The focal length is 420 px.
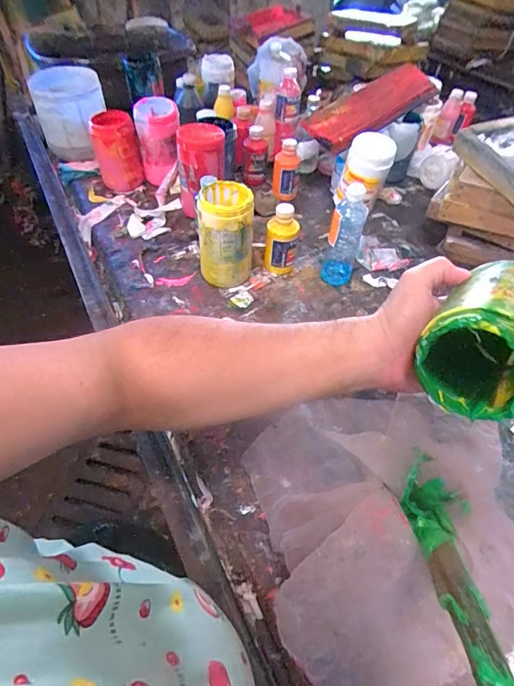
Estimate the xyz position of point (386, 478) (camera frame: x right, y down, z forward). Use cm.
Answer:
(11.8, 12.3, 38.2)

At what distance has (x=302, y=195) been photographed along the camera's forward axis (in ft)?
3.350

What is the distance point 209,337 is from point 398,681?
13.15 inches

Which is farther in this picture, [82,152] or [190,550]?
[82,152]

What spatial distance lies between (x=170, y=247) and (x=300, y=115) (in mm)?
528

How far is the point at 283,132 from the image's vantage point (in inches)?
42.18

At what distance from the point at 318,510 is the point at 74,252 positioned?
719 mm

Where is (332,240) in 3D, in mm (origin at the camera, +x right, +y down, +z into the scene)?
(137, -186, 754)

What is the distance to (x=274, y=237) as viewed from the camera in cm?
76.8

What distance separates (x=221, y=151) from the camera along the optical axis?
81.7cm

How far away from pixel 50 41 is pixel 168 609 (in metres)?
2.103

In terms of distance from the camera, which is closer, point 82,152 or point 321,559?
point 321,559

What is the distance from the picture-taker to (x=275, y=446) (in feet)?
1.685

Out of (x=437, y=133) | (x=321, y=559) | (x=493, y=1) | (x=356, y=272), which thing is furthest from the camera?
(x=493, y=1)

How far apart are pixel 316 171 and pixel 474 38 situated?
5.053 feet

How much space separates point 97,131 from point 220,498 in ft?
2.679

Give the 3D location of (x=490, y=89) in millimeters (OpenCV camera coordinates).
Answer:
(1035, -1124, 1839)

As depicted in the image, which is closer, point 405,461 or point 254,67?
point 405,461

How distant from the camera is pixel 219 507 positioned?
1.737 ft

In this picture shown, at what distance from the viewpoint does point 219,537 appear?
0.502 metres

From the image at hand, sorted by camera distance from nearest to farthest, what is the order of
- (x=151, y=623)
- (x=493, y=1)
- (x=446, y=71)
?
(x=151, y=623)
(x=493, y=1)
(x=446, y=71)

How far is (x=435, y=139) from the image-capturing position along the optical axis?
1297 mm

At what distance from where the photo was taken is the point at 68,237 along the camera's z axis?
2.900 ft
